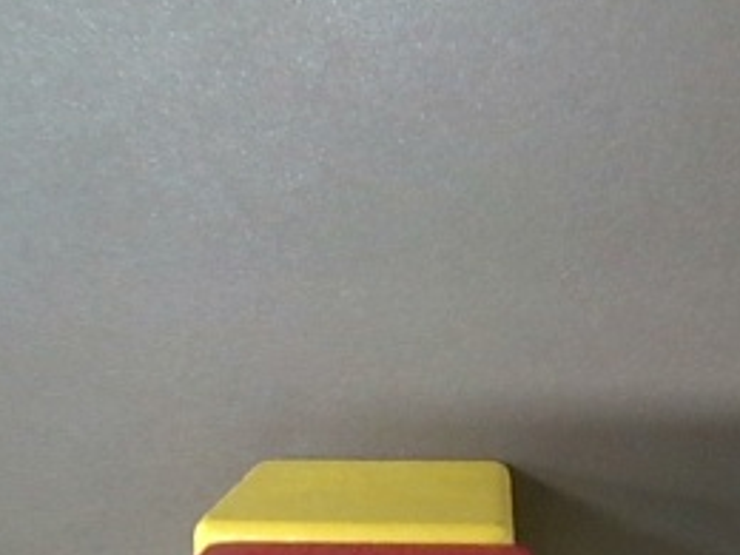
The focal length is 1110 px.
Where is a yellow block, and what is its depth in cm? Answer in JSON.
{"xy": [291, 499], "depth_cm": 18.5}
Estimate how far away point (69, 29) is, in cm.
21.5
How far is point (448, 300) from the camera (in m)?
0.21
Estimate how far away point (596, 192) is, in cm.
21.1
